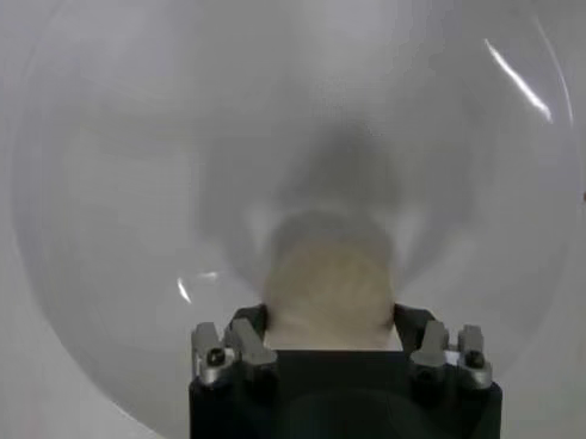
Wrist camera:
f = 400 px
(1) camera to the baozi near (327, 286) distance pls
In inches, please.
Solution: 9.3in
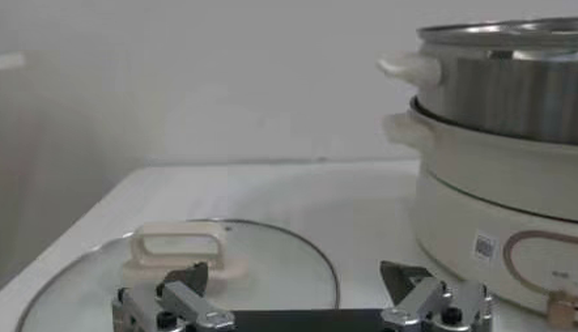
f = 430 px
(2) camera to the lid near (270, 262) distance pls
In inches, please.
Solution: 17.4in
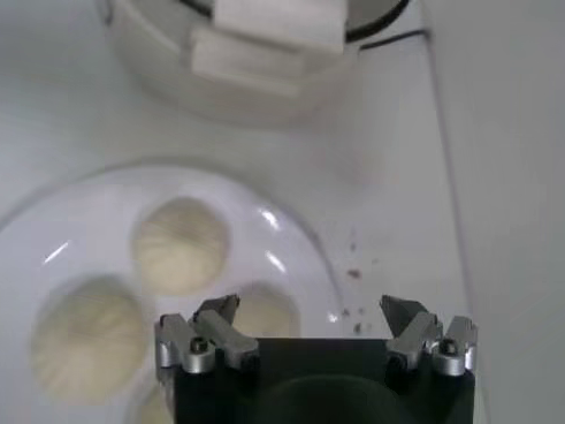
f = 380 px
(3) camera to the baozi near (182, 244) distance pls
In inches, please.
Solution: 12.1in
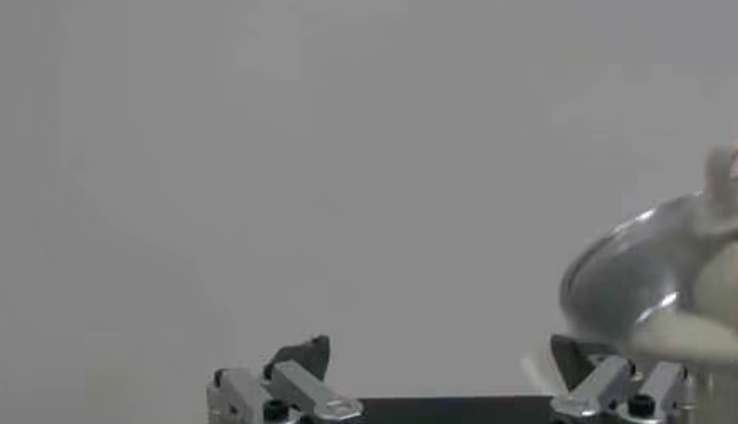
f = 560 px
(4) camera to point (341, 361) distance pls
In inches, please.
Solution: 23.6in
